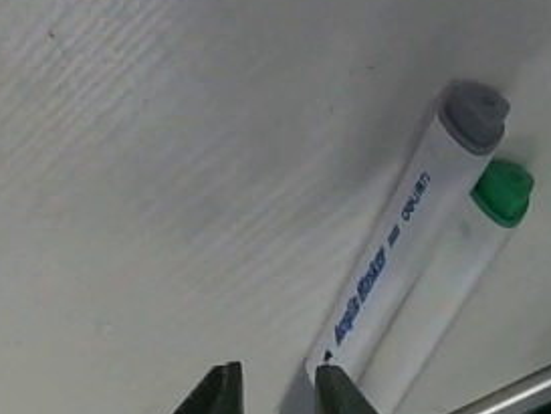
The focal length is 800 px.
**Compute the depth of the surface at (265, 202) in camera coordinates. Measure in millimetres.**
167mm.

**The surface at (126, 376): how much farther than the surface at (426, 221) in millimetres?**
51mm.

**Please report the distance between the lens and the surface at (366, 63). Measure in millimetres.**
143mm.

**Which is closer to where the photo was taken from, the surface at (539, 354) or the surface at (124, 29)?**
The surface at (124, 29).

